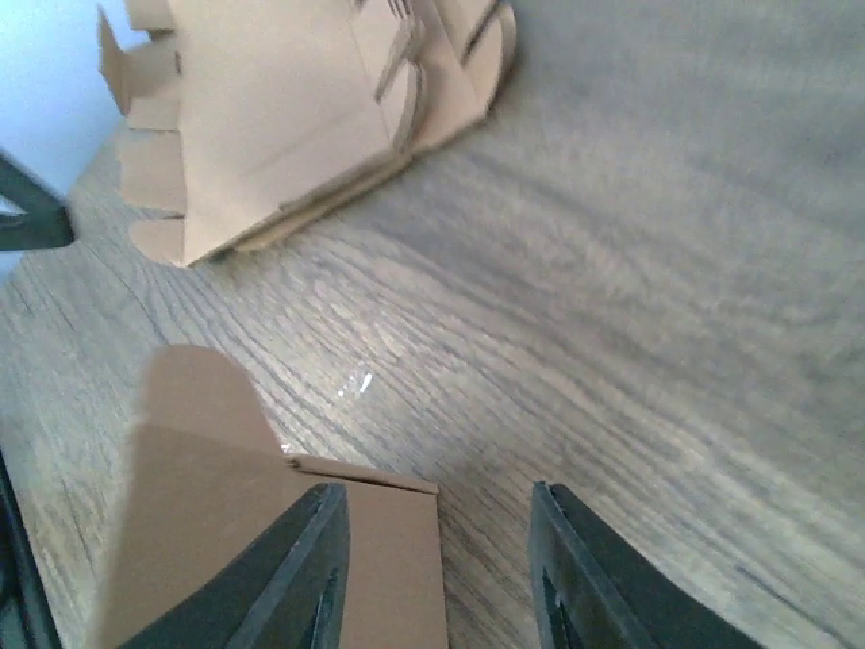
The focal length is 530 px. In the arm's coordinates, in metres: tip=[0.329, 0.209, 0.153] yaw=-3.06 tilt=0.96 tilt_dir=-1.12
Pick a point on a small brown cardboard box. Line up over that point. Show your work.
Small brown cardboard box: pixel (214, 479)
Spot straight below the gripper: (602, 541)
Gap right in the image ≈ -0.072 m
Gap up in the image ≈ 0.012 m
Image right, in the arm's axes = (cos(yaw), sin(yaw)) = (cos(-3.06), sin(-3.06)) = (-0.997, -0.082)
Image up, in the arm's axes = (-sin(yaw), cos(yaw)) = (0.082, -0.997)
Move = gap right · image right + gap up · image up = -0.072 · (-0.997, -0.082) + 0.012 · (0.082, -0.997) = (0.073, -0.006) m
Goal = tip + move = (0.329, 0.209) + (0.073, -0.006) = (0.402, 0.203) m
Length of the move = √(0.073² + (-0.006)²) = 0.073 m
Already lined up (within 0.02 m)? 0.073 ≥ 0.02, so no
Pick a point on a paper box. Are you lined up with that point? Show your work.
Paper box: pixel (280, 107)
Spot straight below the gripper: (602, 541)
Gap right in the image ≈ -0.195 m
Gap up in the image ≈ 0.306 m
Image right, in the arm's axes = (cos(yaw), sin(yaw)) = (cos(-3.06), sin(-3.06)) = (-0.997, -0.082)
Image up, in the arm's axes = (-sin(yaw), cos(yaw)) = (0.082, -0.997)
Move = gap right · image right + gap up · image up = -0.195 · (-0.997, -0.082) + 0.306 · (0.082, -0.997) = (0.220, -0.289) m
Goal = tip + move = (0.329, 0.209) + (0.220, -0.289) = (0.549, -0.080) m
Length of the move = √(0.220² + (-0.289)²) = 0.363 m
Lined up (within 0.02 m)? 0.363 ≥ 0.02, so no
